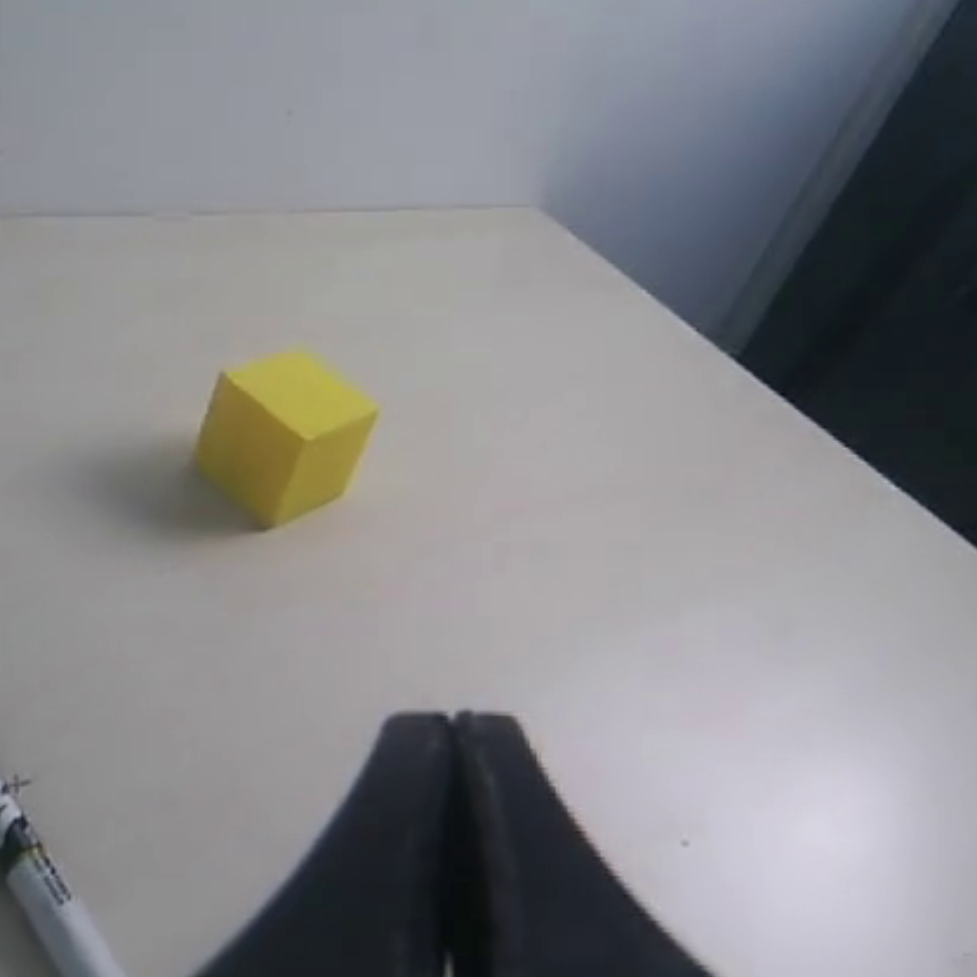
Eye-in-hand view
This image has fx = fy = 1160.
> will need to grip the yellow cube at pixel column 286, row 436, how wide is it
Maybe 0.087 m.
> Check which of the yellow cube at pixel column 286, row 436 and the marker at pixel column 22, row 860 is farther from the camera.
My answer is the yellow cube.
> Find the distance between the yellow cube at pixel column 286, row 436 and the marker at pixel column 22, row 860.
Best guess: 0.225 m.
